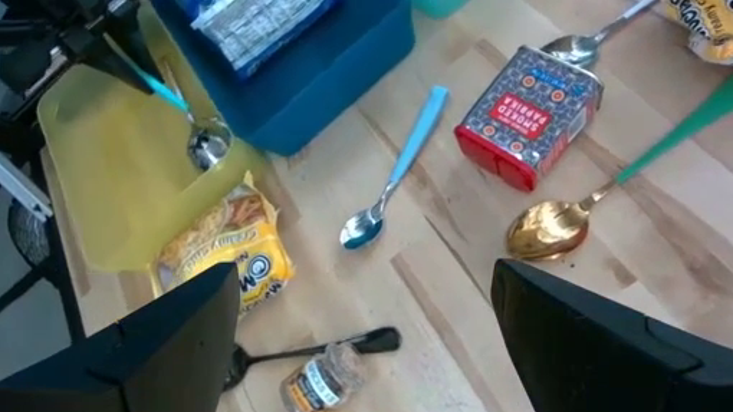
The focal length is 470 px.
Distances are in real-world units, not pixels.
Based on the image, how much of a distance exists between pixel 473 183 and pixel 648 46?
0.159 metres

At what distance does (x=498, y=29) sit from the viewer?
0.404 m

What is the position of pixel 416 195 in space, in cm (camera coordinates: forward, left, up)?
(38.8, -4.0, 0.8)

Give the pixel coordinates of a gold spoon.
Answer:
[546,230]

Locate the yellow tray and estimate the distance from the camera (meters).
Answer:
[109,180], 0.523 meters

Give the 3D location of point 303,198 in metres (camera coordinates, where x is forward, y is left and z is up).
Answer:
(0.425, 0.058, 0.007)

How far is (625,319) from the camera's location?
81mm

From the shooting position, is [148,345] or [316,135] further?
[316,135]

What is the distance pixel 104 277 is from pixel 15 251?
1823 mm

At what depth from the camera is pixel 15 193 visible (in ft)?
1.757

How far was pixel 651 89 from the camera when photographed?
34.8 cm

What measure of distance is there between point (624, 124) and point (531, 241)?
115 millimetres

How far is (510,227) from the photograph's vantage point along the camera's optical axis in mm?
334

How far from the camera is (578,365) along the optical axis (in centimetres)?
8.4

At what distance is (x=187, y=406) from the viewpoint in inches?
2.99

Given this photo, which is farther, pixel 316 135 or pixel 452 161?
pixel 316 135

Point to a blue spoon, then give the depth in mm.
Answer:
[398,172], 393 mm

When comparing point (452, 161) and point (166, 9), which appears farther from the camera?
point (166, 9)

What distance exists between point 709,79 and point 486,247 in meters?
0.189

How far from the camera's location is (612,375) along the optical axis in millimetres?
76
